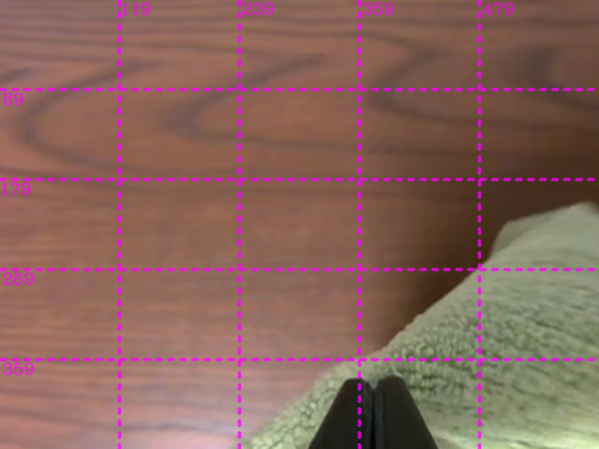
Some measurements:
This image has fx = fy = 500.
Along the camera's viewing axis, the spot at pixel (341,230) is 30.9 cm out.
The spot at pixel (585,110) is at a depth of 28.7 cm.
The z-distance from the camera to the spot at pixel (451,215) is 29.5 cm.
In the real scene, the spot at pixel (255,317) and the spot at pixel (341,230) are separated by 7.5 cm, point to point.
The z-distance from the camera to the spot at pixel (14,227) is 35.7 cm.
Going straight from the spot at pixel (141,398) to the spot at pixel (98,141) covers 17.0 cm.
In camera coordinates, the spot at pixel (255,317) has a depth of 31.2 cm.
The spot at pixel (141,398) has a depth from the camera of 32.0 cm.
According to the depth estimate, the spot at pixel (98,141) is 35.4 cm from the camera.
